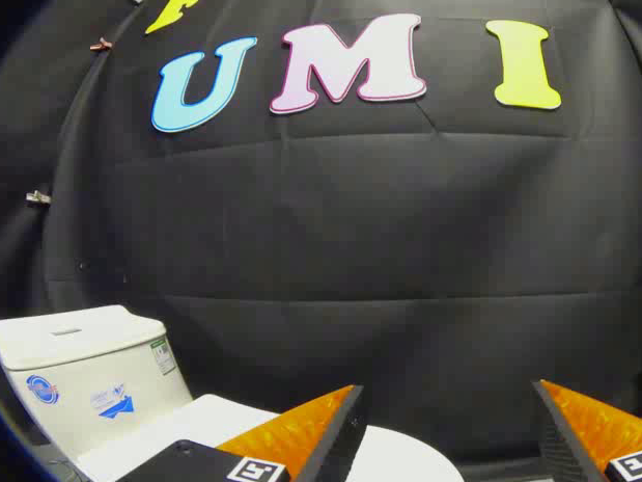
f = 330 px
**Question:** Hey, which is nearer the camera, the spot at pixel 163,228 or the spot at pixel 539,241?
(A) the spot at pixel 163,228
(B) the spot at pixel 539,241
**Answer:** (B) the spot at pixel 539,241

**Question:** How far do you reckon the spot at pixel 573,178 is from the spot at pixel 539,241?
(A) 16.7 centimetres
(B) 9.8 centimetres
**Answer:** (A) 16.7 centimetres

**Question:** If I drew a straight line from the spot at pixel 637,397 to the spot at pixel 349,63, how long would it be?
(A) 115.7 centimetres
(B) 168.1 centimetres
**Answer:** (A) 115.7 centimetres

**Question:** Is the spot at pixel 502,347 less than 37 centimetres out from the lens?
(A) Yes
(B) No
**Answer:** (B) No

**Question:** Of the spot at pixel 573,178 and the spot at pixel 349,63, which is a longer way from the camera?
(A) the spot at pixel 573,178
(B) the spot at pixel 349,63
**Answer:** (B) the spot at pixel 349,63

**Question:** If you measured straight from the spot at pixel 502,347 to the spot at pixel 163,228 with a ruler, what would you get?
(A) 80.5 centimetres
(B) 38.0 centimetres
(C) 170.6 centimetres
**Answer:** (A) 80.5 centimetres

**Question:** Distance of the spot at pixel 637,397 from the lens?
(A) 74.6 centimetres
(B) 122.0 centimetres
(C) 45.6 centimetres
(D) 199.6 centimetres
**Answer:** (C) 45.6 centimetres

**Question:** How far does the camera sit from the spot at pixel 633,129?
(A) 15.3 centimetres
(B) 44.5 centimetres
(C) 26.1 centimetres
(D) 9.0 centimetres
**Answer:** (B) 44.5 centimetres

